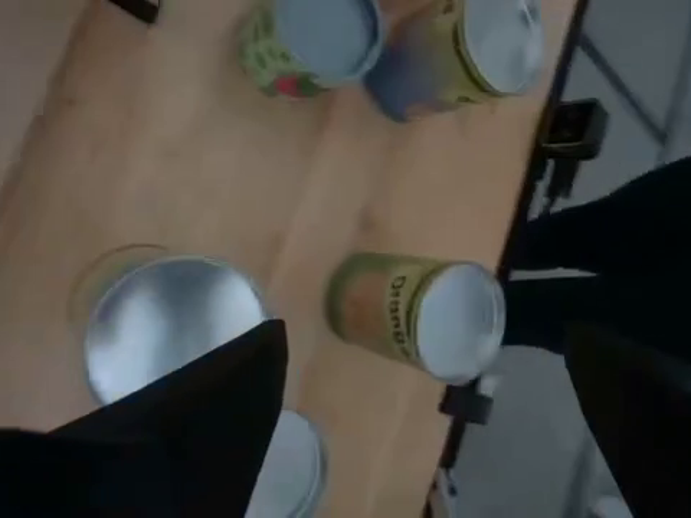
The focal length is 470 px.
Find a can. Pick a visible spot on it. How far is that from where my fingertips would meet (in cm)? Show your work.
Where the fingertips would meet: at (435, 345), depth ~ 11.0 cm
Can: at (310, 42), depth ~ 24.1 cm
Forward = object depth - fingertip depth = 24.1 - 11.0 = 13.1 cm
Right of the fingertips ~ -5.3 cm
Down from the fingertips ~ -13.4 cm
Total distance = sqrt(forward**2 + right**2 + down**2) = sqrt(13.1**2 + (-5.3)**2 + (-13.4)**2) = 19.5 cm
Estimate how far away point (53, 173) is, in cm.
22.3
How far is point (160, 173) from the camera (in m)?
0.25
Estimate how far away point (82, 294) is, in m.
0.23
